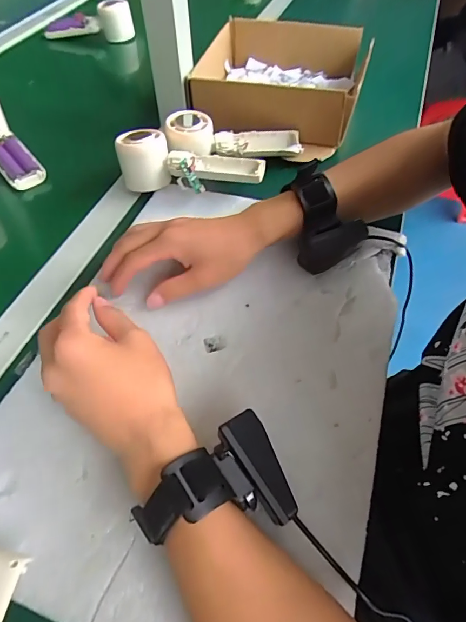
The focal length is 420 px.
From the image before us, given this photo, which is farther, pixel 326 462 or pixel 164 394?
pixel 326 462

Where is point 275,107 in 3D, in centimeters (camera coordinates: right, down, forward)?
(5.2, -25.0, 51.9)

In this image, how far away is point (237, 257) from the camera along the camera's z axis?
0.384m

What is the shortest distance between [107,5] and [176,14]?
346 mm

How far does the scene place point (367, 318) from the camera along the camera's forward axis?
36.6 centimetres

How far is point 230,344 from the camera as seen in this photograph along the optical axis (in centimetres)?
36.6

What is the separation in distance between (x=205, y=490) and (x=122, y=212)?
13.74 inches

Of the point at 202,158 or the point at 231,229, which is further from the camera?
the point at 202,158

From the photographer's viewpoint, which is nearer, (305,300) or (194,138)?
(305,300)

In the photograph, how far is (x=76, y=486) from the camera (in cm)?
29.3

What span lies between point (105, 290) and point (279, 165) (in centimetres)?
26.9

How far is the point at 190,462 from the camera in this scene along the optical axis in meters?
0.242

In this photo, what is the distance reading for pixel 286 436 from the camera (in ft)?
1.034

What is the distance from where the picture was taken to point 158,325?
0.376m

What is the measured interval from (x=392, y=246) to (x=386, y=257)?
1.7cm

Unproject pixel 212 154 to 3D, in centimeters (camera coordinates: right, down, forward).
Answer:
(-2.4, -18.8, 50.7)

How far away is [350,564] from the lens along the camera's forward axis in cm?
26.8

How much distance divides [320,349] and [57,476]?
22.2cm

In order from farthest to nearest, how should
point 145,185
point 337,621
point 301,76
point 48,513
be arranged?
point 301,76 → point 145,185 → point 48,513 → point 337,621

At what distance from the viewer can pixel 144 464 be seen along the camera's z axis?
24.9 centimetres

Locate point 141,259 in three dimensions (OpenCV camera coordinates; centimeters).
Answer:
(-8.1, -4.5, 37.4)

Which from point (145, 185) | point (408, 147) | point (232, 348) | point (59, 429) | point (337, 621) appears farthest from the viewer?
point (145, 185)

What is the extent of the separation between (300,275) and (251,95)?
0.833 feet
